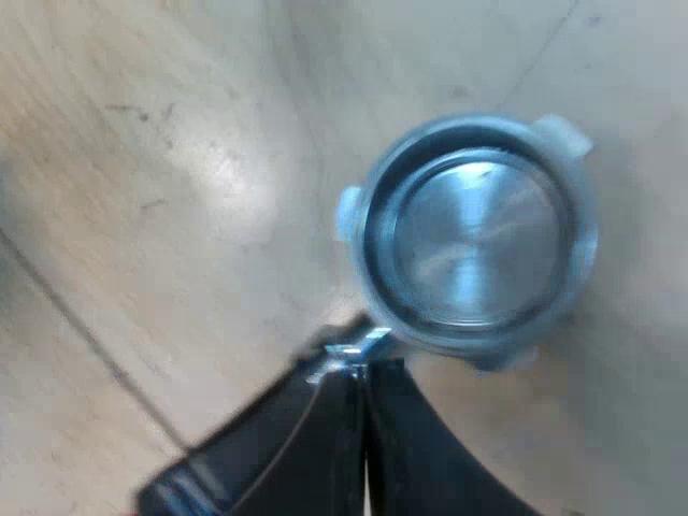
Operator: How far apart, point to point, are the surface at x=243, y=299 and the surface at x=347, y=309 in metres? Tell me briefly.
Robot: The surface at x=243, y=299 and the surface at x=347, y=309 are 0.036m apart.
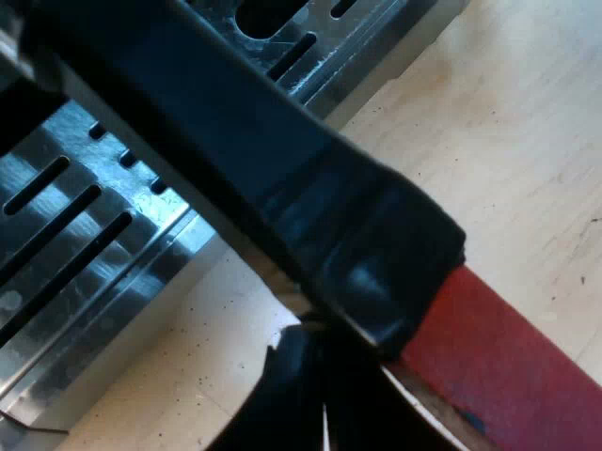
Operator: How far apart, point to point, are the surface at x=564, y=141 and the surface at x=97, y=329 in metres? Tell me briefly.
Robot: The surface at x=564, y=141 and the surface at x=97, y=329 are 0.275m apart.
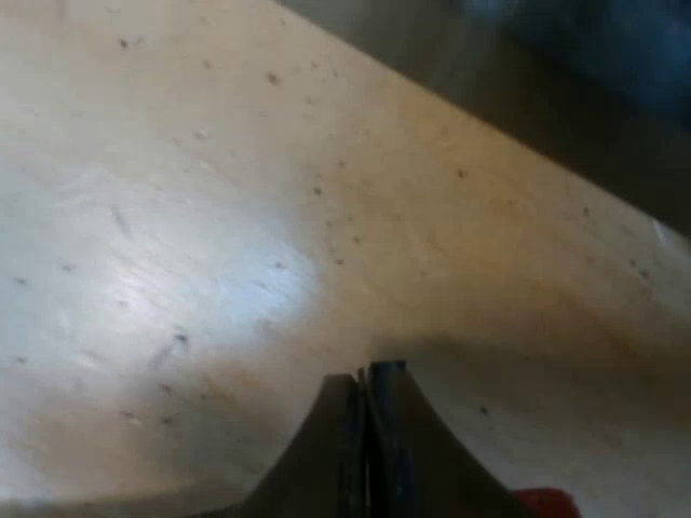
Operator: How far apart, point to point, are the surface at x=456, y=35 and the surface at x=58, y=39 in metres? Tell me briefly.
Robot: The surface at x=456, y=35 and the surface at x=58, y=39 are 0.075m apart.
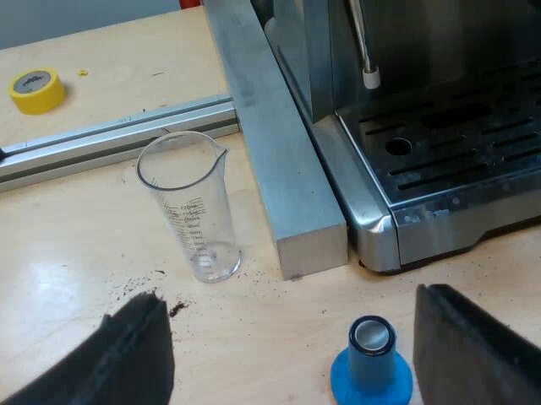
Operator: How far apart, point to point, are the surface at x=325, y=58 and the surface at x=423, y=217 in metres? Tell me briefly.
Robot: The surface at x=325, y=58 and the surface at x=423, y=217 are 0.142m apart.
